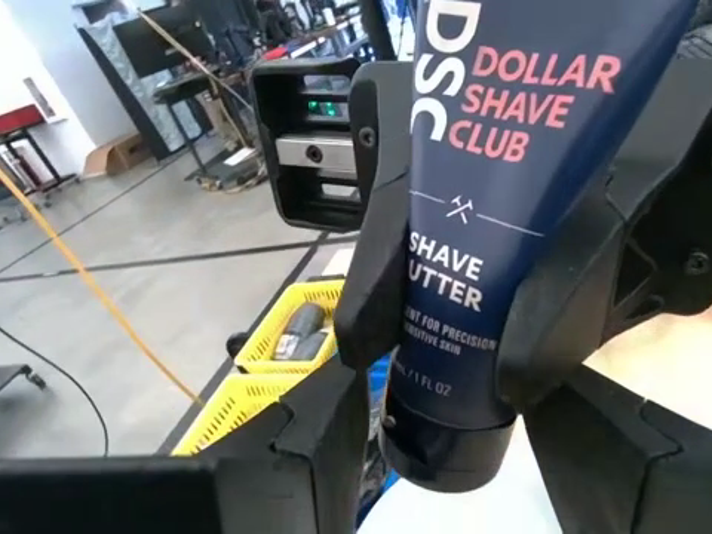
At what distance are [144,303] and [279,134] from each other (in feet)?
10.041

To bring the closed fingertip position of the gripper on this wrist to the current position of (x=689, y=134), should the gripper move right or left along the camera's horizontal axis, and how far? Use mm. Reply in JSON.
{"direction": "right", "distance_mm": 41}

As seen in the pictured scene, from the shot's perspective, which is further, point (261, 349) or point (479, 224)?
point (261, 349)

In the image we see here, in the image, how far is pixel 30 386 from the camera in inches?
100.83

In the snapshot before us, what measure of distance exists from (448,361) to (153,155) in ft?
19.945

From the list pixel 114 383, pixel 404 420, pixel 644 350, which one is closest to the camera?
pixel 404 420

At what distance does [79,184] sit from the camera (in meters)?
6.052

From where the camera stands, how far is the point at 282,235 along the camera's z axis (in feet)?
10.283

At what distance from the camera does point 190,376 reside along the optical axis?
7.118 ft

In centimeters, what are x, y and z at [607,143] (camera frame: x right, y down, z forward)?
(3.4, -1.7, 6.2)

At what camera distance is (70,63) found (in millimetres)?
5483

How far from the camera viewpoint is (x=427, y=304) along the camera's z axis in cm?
7.8

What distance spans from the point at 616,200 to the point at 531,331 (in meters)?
0.029

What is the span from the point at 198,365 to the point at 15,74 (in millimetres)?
5124

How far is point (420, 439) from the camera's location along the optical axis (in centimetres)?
8.5

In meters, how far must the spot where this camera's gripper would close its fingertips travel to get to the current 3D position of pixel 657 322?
0.453

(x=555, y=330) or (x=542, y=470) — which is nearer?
(x=555, y=330)

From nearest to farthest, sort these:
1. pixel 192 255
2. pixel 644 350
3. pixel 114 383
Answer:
pixel 644 350, pixel 114 383, pixel 192 255

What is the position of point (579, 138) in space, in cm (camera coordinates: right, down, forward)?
(2.9, -1.7, 6.1)

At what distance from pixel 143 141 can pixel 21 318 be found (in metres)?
3.010

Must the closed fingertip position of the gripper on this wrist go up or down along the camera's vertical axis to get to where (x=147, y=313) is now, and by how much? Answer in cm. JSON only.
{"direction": "down", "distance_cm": 24.7}

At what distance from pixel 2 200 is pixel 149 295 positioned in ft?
13.207

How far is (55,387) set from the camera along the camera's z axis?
8.140 feet

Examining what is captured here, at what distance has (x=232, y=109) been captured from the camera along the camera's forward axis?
14.072 feet

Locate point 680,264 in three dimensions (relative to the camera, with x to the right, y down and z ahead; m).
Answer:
(0.077, -0.001, 0.107)

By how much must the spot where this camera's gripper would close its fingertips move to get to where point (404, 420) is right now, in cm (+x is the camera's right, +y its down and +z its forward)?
(-1.0, 0.8, -2.2)
